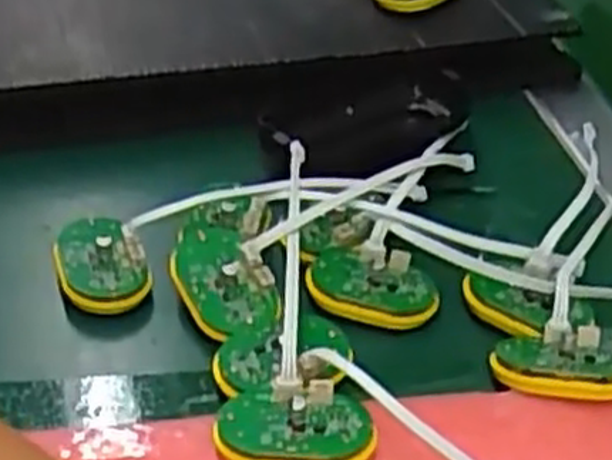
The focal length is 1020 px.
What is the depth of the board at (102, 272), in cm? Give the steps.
Edges: (53, 266), (149, 266)
Real size ≈ 4.0 cm
Apparent size = 149 - 53 = 96 px
Depth = focal length * real size / apparent size = 1020 * 4.0 / 96 = 42.5 cm
